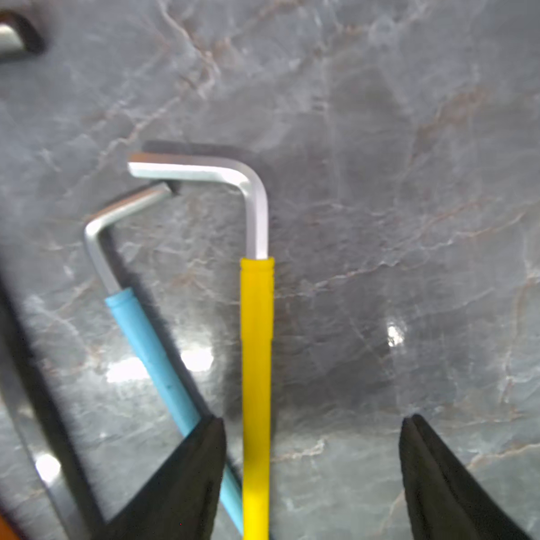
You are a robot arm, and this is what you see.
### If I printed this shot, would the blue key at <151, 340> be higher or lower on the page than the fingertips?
Higher

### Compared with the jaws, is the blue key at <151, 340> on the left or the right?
Left

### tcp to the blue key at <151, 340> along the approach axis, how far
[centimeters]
1.1 cm

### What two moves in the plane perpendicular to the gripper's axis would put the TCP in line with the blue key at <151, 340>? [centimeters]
Left by 4.9 cm and up by 2.6 cm

